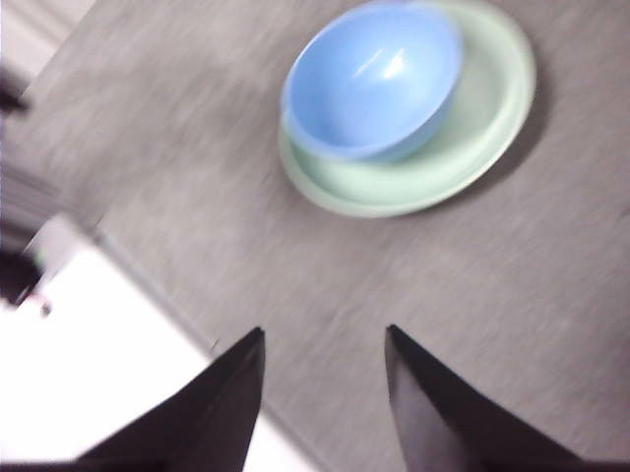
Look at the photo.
Of the spot at pixel [17, 425] and the spot at pixel [442, 283], the more distant from the viewpoint is the spot at pixel [17, 425].
For the spot at pixel [386, 145] versus the spot at pixel [96, 45], closer to the camera is the spot at pixel [386, 145].
The depth of the spot at pixel [104, 417] is 39.0 cm.
